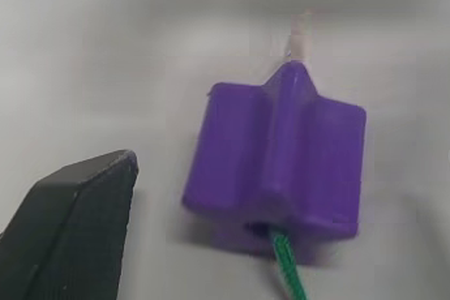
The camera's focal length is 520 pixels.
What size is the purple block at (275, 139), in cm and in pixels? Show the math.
True size ≈ 3.5 cm
Edge pixels: (267, 250), (281, 66)
Size in pixels = √((281 − 267)² + (250 − 66)²) = 185 px
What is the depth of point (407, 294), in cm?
9.6
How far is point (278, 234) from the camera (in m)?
0.090
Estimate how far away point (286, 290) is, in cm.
9.7
